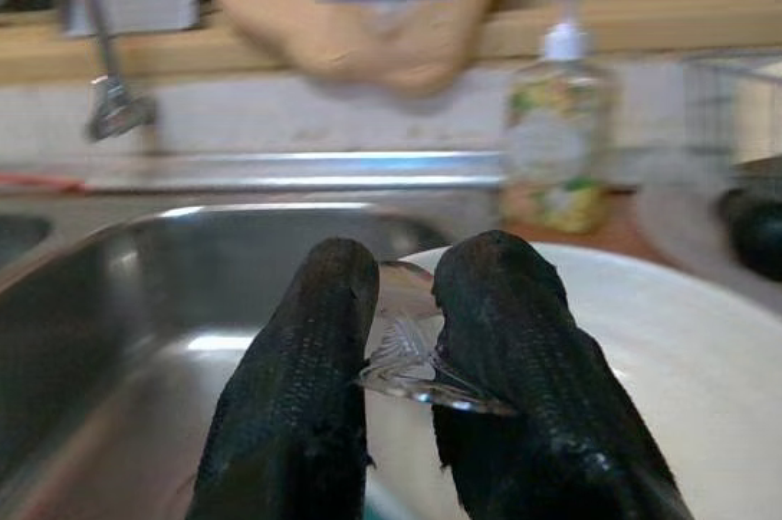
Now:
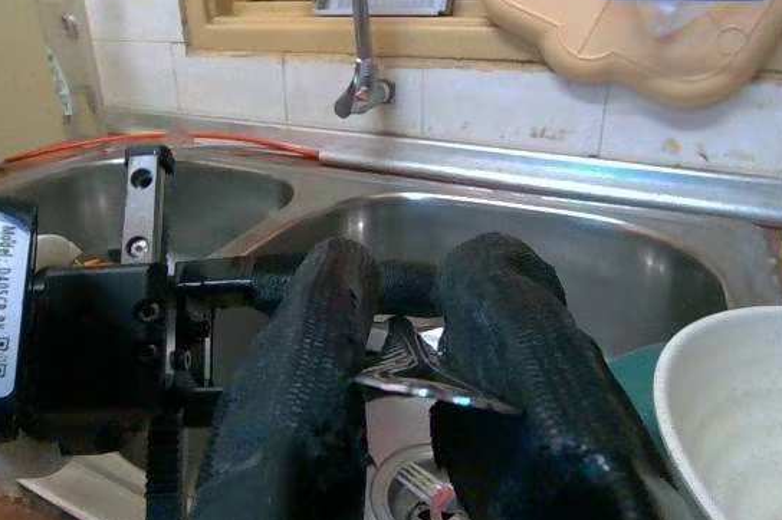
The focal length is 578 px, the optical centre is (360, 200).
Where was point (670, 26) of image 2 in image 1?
[389, 25]
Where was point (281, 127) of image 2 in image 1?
[38, 160]
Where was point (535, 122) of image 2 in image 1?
[295, 125]
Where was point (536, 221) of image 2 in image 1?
[304, 218]
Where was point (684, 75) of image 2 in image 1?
[411, 67]
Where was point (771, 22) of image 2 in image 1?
[466, 16]
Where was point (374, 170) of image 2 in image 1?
[145, 192]
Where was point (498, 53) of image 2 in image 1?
[250, 62]
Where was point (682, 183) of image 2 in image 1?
[427, 163]
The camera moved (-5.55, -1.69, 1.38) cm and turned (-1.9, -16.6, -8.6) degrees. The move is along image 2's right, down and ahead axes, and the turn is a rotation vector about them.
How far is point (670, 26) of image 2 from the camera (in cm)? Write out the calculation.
Match in image 1: (389, 25)
Lens distortion: small
Corrected for the turn = (389, 25) rotated by (1.9, 16.6, 8.6) degrees = (595, 11)
Disparity in x = 595 - 670 = -75 px
Pixels from centre = 595 - 360 = 235 px
Depth = (focal length * move right - pixels from centre * move ahead) / disparity = (578 * (-5.55) - 235 * 1.38) / (-75) = (-3207.9 - 324.3) / (-75) = -3532.2 / (-75) = 47.1 cm
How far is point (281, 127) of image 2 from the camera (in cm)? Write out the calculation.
Match in image 1: (38, 160)
Lens distortion: small
Corrected for the turn = (38, 160) rotated by (1.9, 16.6, 8.6) degrees = (240, 115)
Disparity in x = 240 - 281 = -41 px
Pixels from centre = 240 - 360 = -120 px
Depth = (focal length * move right - pixels from centre * move ahead) / disparity = (578 * (-5.55) - (-120) * 1.38) / (-41) = (-3207.9 - (-165.6)) / (-41) = -3042.3 / (-41) = 74.2 cm
